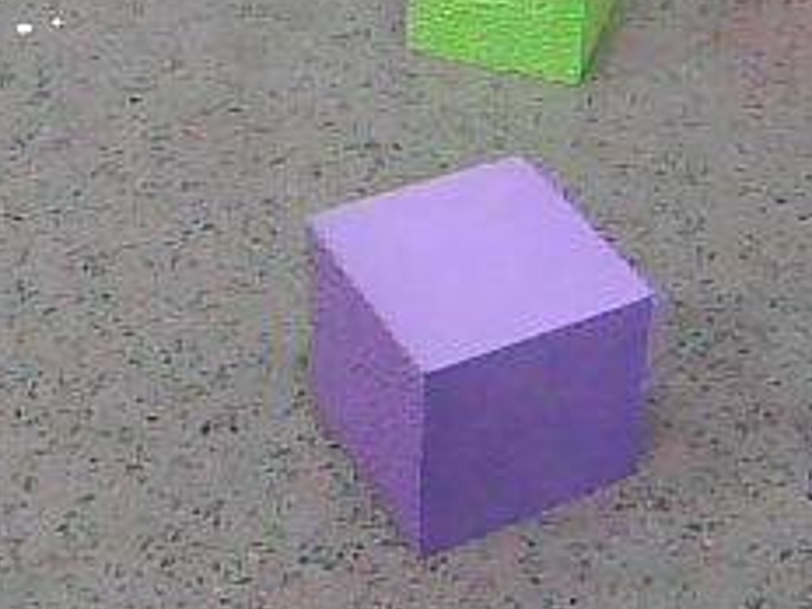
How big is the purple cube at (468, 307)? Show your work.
Physical size ≈ 8.2 cm
Endpoints: (419, 182), (546, 504)
Size in the image = √((546 − 419)² + (504 − 182)²) = 346 px
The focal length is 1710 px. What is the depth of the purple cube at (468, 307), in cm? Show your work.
Distance = focal length × physical size ÷ size in the image = 1710 × 8.2 ÷ 346 = 40.5 cm
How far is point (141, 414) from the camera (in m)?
0.44
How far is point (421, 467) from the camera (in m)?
0.38
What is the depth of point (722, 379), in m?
0.45
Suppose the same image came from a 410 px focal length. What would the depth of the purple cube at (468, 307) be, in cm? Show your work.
Distance = focal length × physical size ÷ size in the image = 410 × 8.2 ÷ 346 = 9.7 cm
